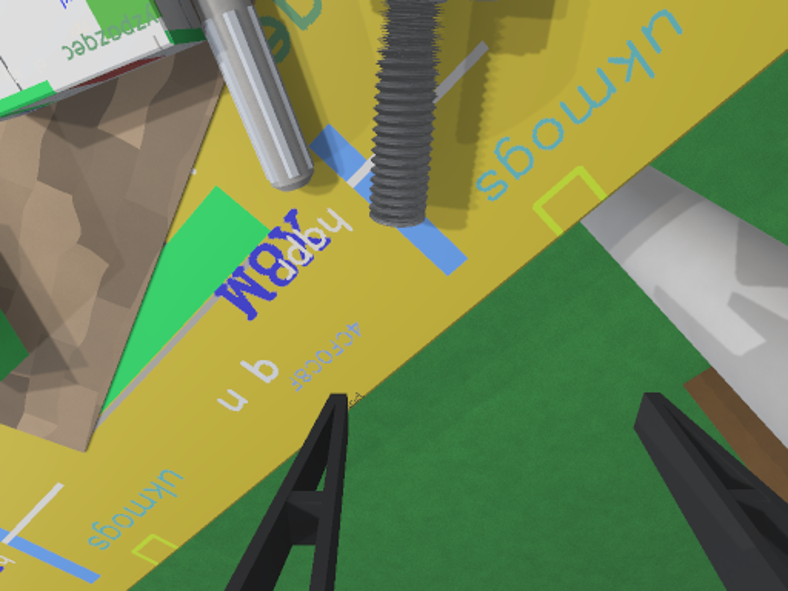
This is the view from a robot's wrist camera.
> how far to strafe and how far to raise or lower to aim at the box seen at (83, 45)
[cm] Tell me briefly.
Shift 10.1 cm to the left and 4.7 cm up.
> Q: in the gripper frame, how should the end effector translate to align with the bolt in cm? Tell me briefly.
About 1.1 cm to the left and 2.9 cm up.
> From the fingertips, how would one move along the gripper's axes to arrive at point (370, 122) in cm? Use a full sentence.
Move 2.3 cm to the left, 2.1 cm up and 13.0 cm forward.
> left or right of the jaws: point (579, 80)
Tell me briefly.
Pretty sure it's right.
> Am I, at my fingertips, closer than 7 cm to point (487, 176)? True or false?
False
